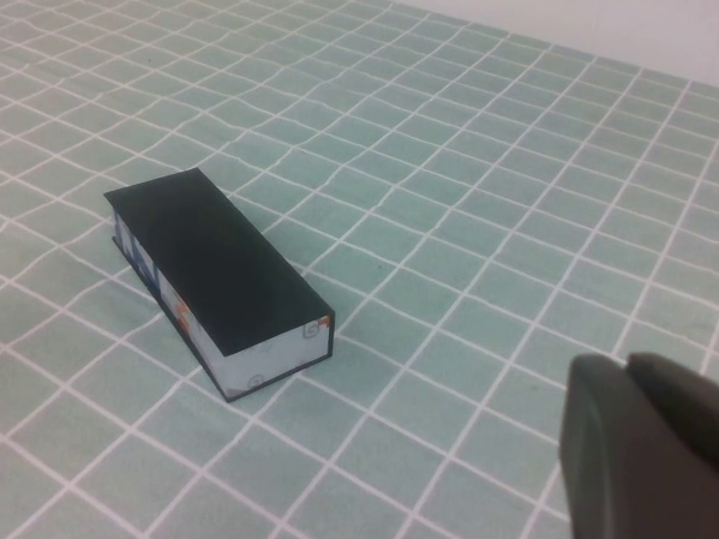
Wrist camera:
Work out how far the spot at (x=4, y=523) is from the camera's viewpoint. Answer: 13.9 inches.
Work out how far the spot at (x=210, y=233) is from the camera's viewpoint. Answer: 18.1 inches.
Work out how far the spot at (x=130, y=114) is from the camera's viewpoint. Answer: 27.4 inches.
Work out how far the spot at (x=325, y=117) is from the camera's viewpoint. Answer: 28.0 inches.
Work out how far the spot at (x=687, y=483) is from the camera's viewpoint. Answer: 2.8 inches.
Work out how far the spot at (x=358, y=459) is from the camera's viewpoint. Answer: 15.4 inches.
